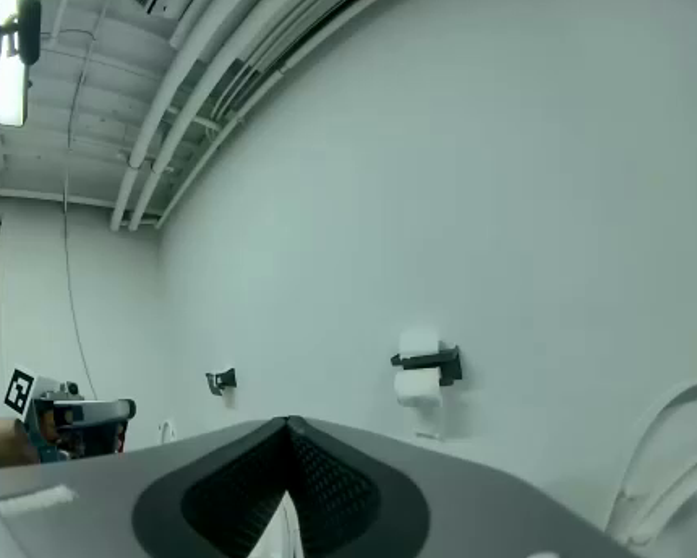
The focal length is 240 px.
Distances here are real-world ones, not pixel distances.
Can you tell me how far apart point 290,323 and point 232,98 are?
4.305 feet

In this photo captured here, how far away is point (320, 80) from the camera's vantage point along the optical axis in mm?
993

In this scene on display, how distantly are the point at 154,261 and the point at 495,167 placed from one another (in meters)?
2.59

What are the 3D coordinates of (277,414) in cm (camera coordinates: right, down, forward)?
(-30.8, 62.5, 99.4)

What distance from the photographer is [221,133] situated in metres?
1.25

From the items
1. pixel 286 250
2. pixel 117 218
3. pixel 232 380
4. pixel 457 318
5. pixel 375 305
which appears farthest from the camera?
pixel 117 218

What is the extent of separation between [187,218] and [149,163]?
1.680ft

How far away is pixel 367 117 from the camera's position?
0.86m

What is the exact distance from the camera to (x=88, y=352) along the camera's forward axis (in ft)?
3.95

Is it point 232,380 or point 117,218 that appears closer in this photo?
point 232,380

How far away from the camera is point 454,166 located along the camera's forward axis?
0.69 m

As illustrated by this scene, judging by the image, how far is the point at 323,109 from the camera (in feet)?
3.19

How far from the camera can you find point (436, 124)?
0.72m

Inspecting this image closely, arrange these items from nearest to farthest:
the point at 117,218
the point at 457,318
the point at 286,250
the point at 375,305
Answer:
the point at 457,318 → the point at 375,305 → the point at 286,250 → the point at 117,218

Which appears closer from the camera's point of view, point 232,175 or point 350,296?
point 350,296

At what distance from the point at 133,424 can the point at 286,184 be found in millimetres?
2129

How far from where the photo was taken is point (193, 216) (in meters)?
1.58

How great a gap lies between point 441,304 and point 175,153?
85.94 inches

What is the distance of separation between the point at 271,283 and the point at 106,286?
1.75m

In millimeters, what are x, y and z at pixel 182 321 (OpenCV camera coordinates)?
(-1273, 323, 1595)

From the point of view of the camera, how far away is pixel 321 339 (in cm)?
89.8

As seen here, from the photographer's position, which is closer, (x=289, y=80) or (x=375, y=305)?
(x=375, y=305)

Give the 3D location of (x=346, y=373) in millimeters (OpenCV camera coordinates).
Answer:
(-2, 335, 833)
